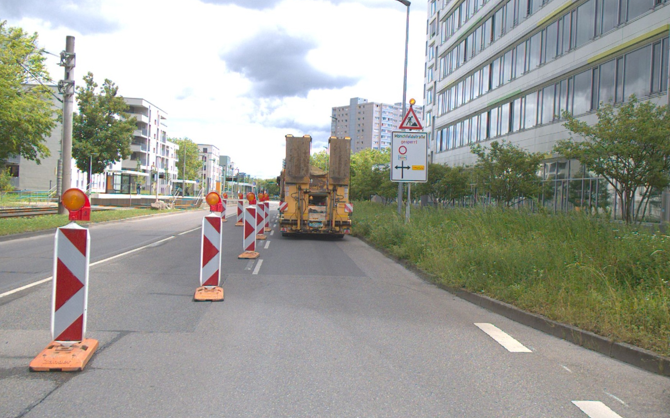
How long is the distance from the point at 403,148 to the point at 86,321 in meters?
15.7

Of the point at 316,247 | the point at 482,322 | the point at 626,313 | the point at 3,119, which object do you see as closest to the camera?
the point at 626,313

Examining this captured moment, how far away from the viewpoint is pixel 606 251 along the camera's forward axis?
948cm

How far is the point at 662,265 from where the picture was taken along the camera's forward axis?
7372 millimetres

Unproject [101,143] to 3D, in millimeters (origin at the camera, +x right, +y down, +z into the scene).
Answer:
(-26514, -7153, 71398)

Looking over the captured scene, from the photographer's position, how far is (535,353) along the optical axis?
633 cm

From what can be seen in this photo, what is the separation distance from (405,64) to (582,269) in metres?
14.9

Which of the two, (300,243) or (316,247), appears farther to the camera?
(300,243)

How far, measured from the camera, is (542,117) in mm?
34835

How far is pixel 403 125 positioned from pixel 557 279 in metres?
12.4

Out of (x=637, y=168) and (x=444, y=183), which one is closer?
(x=637, y=168)

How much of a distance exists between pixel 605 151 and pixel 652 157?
4.20 ft

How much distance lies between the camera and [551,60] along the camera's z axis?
1323 inches

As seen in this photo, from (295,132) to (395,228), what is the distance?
20.9ft

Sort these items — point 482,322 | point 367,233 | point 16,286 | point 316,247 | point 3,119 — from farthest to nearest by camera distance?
point 3,119, point 367,233, point 316,247, point 16,286, point 482,322

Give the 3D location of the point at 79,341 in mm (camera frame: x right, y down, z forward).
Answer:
(-2365, 1169, 5857)

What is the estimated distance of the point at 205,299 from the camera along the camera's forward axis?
9110 millimetres

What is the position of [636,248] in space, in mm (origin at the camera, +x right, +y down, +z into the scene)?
(4100, 511, 8383)

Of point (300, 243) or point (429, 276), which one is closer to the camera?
point (429, 276)

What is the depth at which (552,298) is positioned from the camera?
8007mm

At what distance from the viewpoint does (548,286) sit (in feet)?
26.3

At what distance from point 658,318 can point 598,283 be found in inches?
78.8

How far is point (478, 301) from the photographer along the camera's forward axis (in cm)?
939
